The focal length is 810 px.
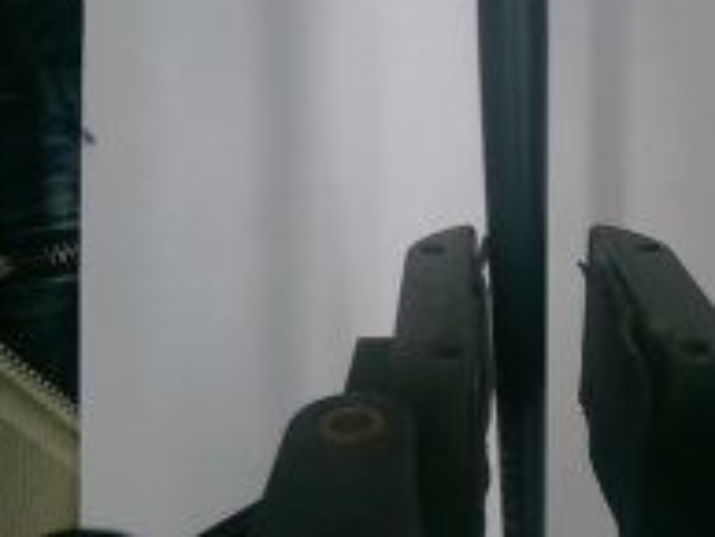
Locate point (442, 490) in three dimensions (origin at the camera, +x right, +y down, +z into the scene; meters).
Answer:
(0.008, 0.020, 0.071)

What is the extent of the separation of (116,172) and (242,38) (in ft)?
0.13

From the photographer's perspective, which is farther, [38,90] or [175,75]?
[38,90]

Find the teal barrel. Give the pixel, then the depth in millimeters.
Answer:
[513, 35], 76 millimeters

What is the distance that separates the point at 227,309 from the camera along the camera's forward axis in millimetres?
186

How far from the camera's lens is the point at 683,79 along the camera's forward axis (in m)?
0.17

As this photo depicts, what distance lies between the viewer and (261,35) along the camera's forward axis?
0.18 m

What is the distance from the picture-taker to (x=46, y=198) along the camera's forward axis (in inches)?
9.05

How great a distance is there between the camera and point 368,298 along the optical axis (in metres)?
0.18

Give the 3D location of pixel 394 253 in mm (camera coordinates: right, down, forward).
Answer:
(9, -3, 181)

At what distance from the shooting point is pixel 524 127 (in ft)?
0.25

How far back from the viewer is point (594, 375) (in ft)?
0.29

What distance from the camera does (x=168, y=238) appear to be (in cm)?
18.6

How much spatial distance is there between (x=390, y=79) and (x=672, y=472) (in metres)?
0.12

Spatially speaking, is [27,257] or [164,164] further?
[27,257]

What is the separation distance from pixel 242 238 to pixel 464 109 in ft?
0.19

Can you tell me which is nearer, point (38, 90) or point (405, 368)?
point (405, 368)

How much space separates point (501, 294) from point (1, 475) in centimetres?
16.8
